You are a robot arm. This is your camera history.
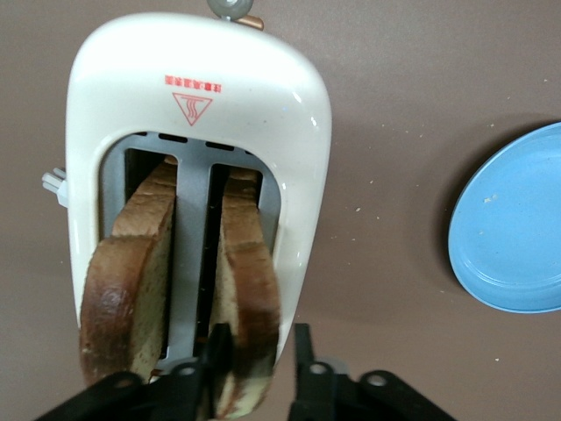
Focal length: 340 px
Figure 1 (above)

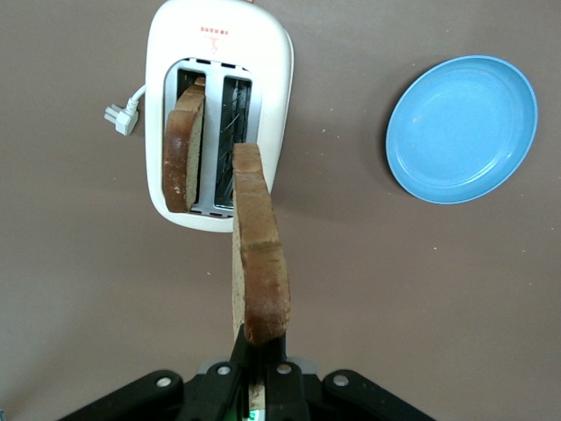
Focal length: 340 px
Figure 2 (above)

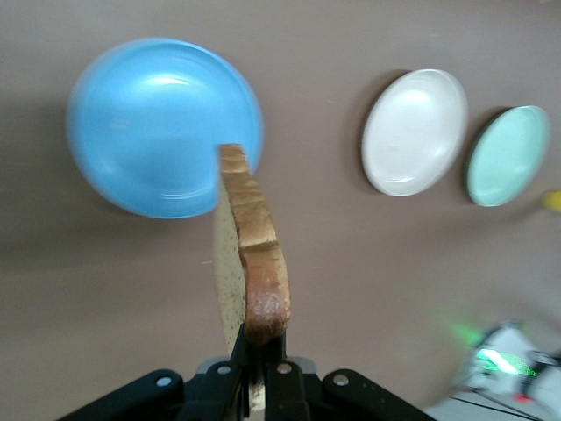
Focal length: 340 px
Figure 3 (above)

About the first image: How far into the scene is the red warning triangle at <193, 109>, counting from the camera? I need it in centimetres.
14.6 cm.

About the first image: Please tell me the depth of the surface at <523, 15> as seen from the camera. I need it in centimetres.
27.2 cm.

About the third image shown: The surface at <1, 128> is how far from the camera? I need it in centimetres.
33.4 cm.

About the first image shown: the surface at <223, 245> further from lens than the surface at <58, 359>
Nope.

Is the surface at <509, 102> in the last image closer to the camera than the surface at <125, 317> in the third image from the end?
Nope.

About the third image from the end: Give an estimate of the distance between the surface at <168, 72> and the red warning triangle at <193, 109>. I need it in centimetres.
1.7 cm.

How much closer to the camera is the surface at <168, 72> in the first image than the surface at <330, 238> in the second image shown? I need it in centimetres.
40.8 cm.

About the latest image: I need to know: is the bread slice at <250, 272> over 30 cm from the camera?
Nope.

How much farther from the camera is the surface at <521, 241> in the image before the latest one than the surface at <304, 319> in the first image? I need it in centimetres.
15.6 cm.

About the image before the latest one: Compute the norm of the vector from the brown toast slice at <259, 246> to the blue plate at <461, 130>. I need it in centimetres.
43.8 cm.

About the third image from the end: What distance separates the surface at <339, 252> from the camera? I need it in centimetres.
35.5 cm.

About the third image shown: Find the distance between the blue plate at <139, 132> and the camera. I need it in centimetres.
38.0 cm.

